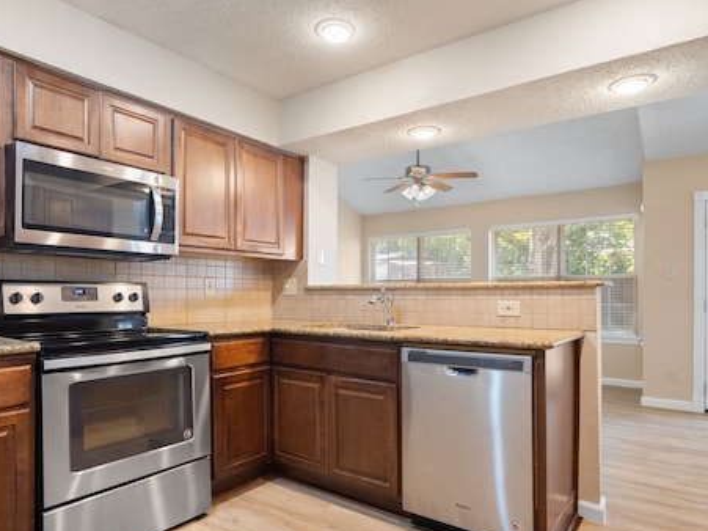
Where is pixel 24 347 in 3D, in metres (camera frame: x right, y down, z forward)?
(-1.21, 0.31, 1.74)

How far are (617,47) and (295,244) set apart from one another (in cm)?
221

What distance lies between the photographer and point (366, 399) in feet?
7.78

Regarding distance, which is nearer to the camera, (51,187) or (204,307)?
(51,187)

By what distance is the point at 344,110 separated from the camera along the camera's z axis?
292 centimetres

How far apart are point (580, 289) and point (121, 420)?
7.29ft

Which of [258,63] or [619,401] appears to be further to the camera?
[619,401]

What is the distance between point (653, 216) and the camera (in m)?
4.56

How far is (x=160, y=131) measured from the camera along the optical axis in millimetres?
2618

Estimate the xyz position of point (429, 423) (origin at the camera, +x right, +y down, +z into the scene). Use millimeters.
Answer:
(343, 720, 2127)

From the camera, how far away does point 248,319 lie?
3.44 m

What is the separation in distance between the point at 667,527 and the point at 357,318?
1.98 metres

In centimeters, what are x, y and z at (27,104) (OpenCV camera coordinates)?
(-142, -70, 210)

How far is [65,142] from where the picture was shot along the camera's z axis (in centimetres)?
222

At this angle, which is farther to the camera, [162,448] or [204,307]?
[204,307]

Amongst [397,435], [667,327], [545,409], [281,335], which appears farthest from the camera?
[667,327]

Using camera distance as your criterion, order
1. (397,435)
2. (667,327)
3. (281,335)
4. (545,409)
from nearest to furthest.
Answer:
(545,409) → (397,435) → (281,335) → (667,327)

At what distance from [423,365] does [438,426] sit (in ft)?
0.91

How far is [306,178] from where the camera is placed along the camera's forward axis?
3513mm

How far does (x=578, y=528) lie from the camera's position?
220 cm

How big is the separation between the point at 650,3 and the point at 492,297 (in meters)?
1.49

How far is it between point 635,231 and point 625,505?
406 centimetres

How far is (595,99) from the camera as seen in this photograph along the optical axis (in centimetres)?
247
